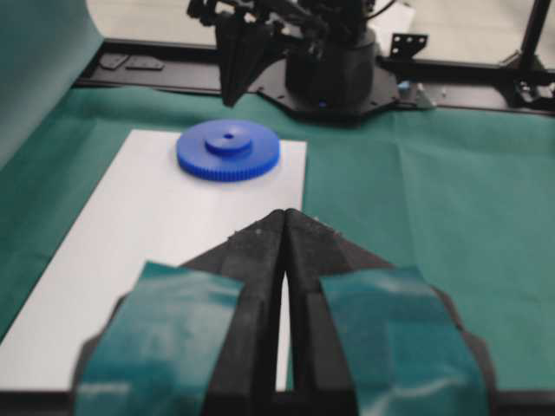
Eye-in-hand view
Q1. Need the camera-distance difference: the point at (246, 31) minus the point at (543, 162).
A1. around -15.2 cm

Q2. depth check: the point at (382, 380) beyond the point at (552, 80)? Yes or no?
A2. no

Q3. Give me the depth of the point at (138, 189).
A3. around 57.0 cm

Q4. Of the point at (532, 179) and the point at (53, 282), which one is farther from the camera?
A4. the point at (532, 179)

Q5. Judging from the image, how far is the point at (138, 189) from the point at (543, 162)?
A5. around 47.0 cm

